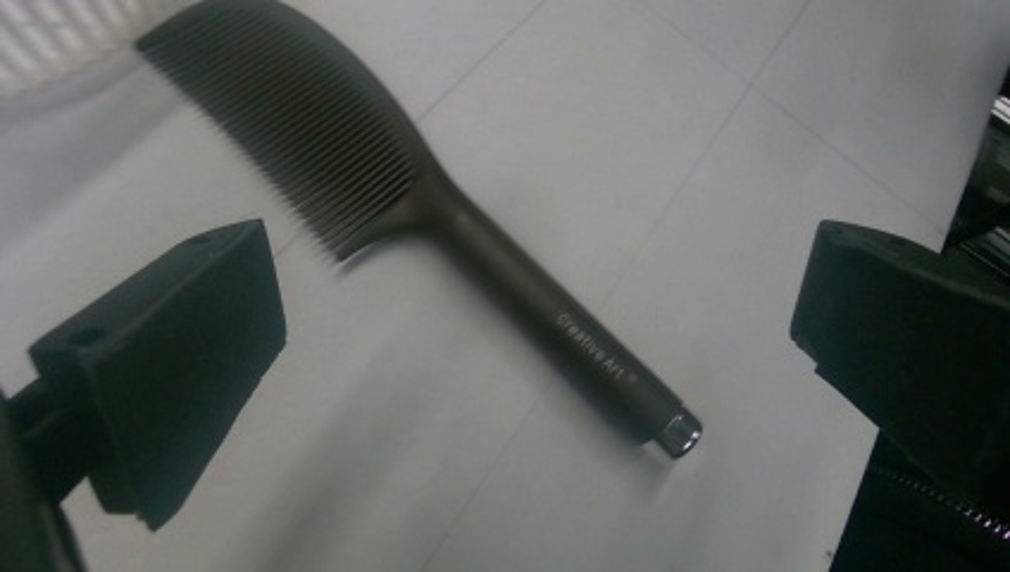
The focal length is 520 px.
Q: Is a leftward sweep from the image centre the one that risks meeting the comb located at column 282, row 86?
A: yes
Q: Which way should the camera turn, left or right, for the comb to still be visible after whatever is at the centre of the current view has left the frame?
A: left
